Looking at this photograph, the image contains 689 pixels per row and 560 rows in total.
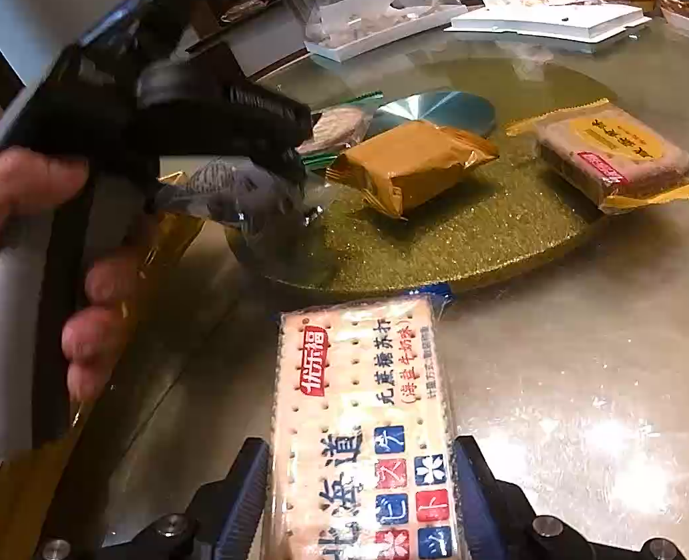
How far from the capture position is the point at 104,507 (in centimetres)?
19.8

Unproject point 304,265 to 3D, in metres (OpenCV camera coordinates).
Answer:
(-0.023, -0.009, 0.239)

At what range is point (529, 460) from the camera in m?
0.136

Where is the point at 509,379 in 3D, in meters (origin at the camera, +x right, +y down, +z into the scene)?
(0.071, 0.041, 0.163)

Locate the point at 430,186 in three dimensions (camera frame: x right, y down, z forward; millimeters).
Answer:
(44, -49, 206)

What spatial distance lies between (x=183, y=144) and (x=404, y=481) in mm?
139

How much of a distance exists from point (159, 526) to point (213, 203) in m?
0.203

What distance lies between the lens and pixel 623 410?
0.132m

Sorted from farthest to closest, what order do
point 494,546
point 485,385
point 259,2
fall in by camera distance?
1. point 259,2
2. point 485,385
3. point 494,546

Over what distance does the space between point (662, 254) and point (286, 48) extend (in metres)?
1.583

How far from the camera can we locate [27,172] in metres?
0.093

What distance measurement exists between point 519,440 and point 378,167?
145mm

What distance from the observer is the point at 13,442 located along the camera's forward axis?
8.5 cm

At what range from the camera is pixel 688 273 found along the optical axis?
0.155 m

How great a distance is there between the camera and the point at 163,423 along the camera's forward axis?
0.226 metres

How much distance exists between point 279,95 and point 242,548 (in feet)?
0.576

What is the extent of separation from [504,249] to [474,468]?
123 millimetres

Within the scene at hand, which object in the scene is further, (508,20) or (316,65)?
(316,65)

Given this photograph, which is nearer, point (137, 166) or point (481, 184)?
point (137, 166)

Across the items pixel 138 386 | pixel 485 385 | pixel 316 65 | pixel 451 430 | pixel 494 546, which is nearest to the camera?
pixel 494 546

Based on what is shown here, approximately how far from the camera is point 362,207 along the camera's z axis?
0.830 ft

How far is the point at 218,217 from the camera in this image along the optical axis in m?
0.244

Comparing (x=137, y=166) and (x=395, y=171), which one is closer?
(x=137, y=166)
